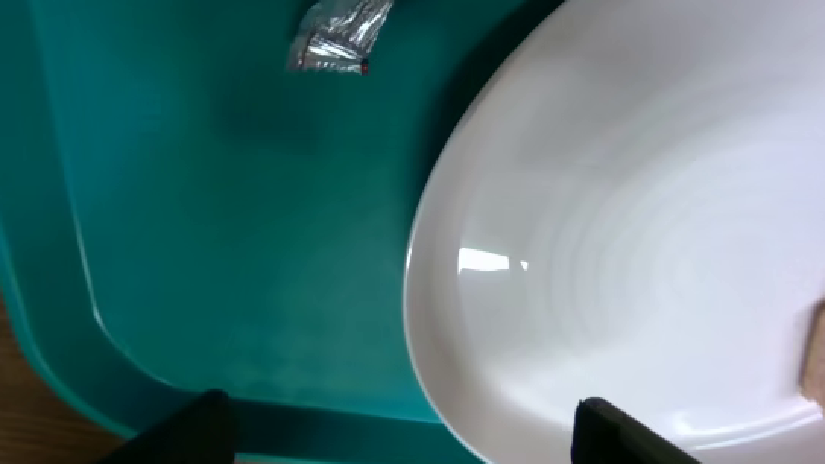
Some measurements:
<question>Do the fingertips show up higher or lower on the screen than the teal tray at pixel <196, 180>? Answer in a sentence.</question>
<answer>The fingertips are lower in the photo.</answer>
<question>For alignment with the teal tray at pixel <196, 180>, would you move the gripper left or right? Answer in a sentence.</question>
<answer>Aligning the TCP with the teal tray at pixel <196, 180> requires a shift to the left.</answer>
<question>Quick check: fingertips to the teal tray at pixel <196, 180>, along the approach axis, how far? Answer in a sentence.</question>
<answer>Projected onto the approach axis, the distance from the fingertips to the teal tray at pixel <196, 180> comes to 2.3 inches.</answer>
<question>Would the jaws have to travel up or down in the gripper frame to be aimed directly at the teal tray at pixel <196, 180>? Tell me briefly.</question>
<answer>Move the gripper up.</answer>
